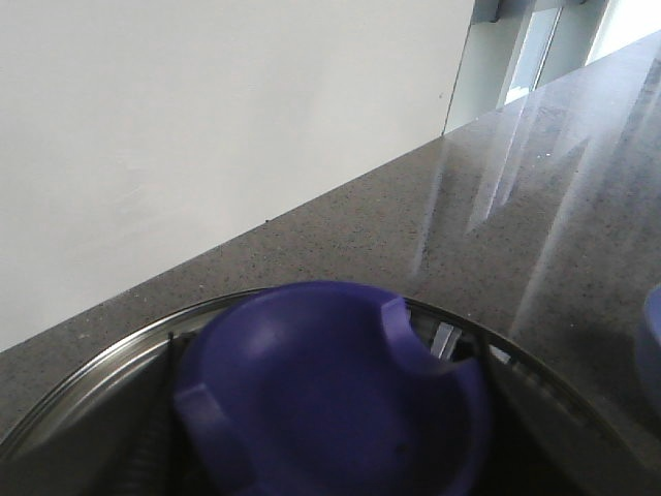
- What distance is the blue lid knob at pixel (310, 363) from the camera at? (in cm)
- From the lens, the blue lid knob at pixel (310, 363) is about 10.4 cm away.
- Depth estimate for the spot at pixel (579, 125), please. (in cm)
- The camera sees the spot at pixel (579, 125) at a depth of 83.4 cm.
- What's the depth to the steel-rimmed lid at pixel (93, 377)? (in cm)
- The estimated depth of the steel-rimmed lid at pixel (93, 377) from the camera is 16.2 cm.
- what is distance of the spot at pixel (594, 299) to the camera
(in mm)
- The spot at pixel (594, 299) lies at roughly 458 mm from the camera.
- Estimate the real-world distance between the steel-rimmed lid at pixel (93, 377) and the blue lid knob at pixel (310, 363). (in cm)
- A straight line from the steel-rimmed lid at pixel (93, 377) to the blue lid knob at pixel (310, 363) would be 9.4 cm long.
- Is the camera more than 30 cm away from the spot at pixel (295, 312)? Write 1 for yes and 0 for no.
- 0
